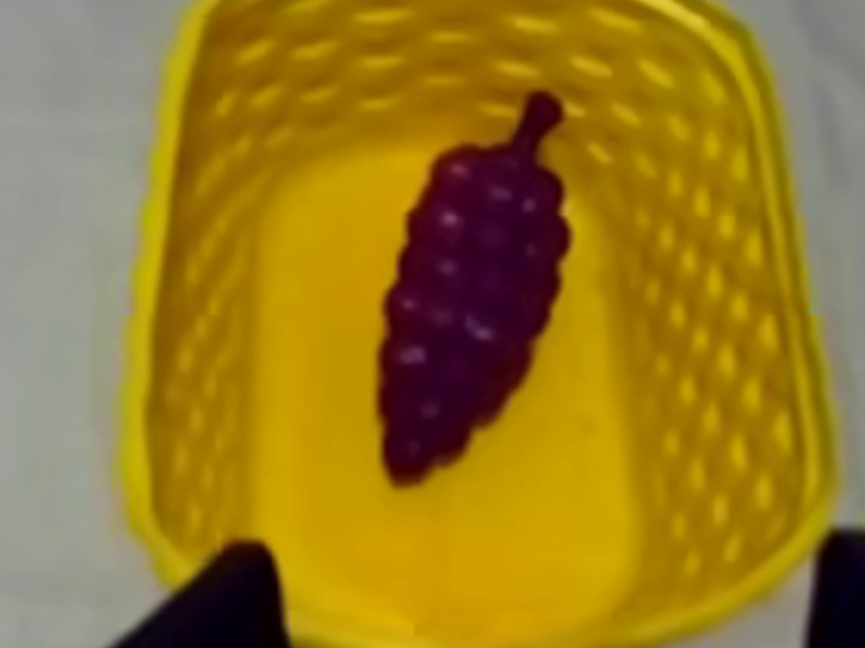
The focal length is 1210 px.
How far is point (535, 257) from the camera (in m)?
0.369
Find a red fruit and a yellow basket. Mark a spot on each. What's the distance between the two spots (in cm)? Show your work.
Red fruit: pixel (480, 266), depth: about 36.2 cm
Yellow basket: pixel (622, 513), depth: about 39.5 cm
Difference in the image plane: about 9.2 cm
Depth difference = 39.5 - 36.2 = 3.3 cm
Distance = sqrt(difference in the image plane^2 + depth difference^2) = sqrt(9.2^2 + 3.3^2) = 9.8 cm
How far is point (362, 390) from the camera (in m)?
0.395
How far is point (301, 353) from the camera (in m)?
0.396
